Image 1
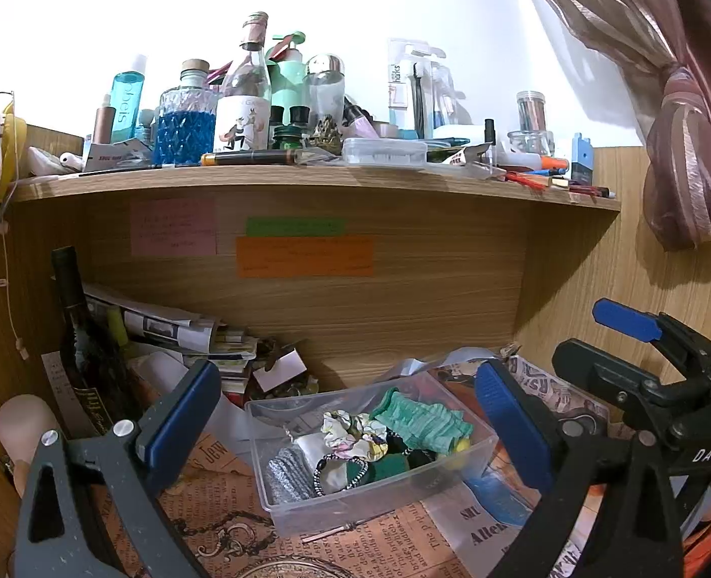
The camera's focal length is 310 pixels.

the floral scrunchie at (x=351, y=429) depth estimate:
32cm
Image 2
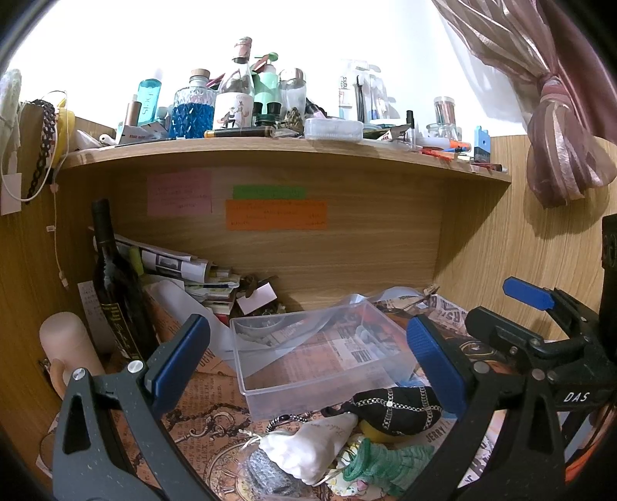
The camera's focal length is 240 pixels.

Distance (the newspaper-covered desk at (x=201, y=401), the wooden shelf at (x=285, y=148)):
35cm
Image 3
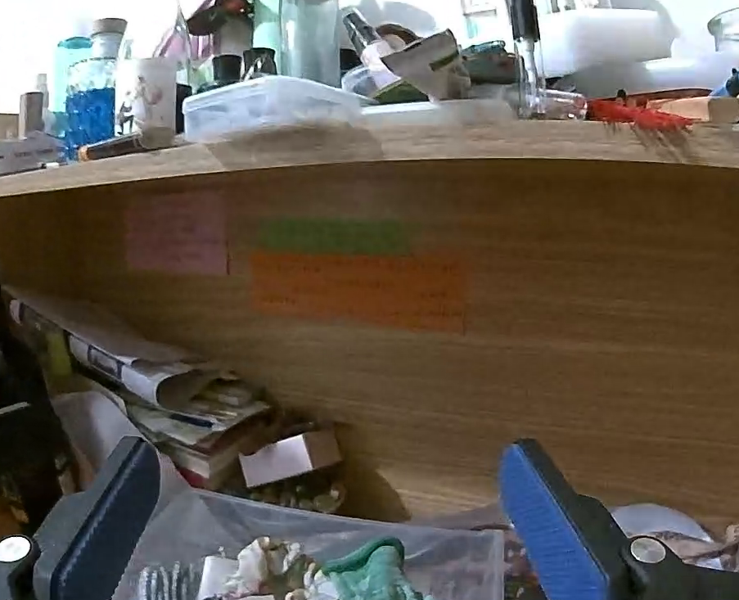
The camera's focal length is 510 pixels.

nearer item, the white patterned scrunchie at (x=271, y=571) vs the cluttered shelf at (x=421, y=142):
the cluttered shelf
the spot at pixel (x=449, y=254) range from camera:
42cm
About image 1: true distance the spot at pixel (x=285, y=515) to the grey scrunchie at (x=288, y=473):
5cm
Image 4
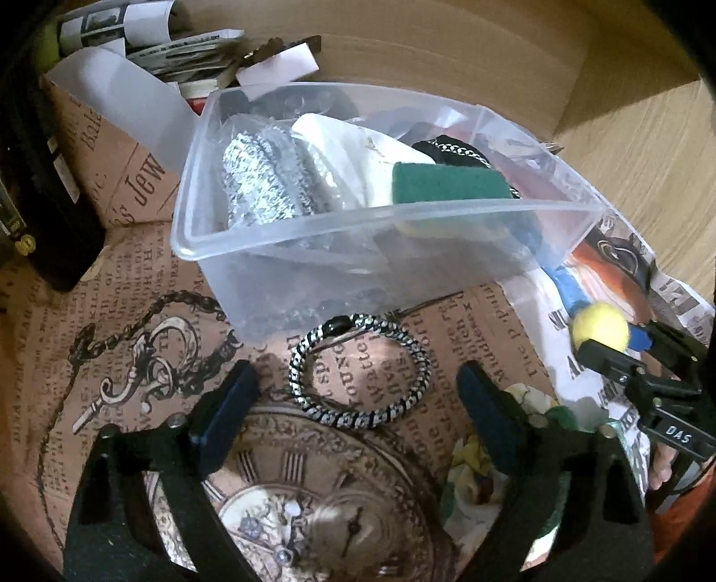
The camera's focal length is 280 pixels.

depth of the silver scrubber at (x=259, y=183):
10cm
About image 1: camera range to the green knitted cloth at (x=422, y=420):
31cm
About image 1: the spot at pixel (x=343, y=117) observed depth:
33cm
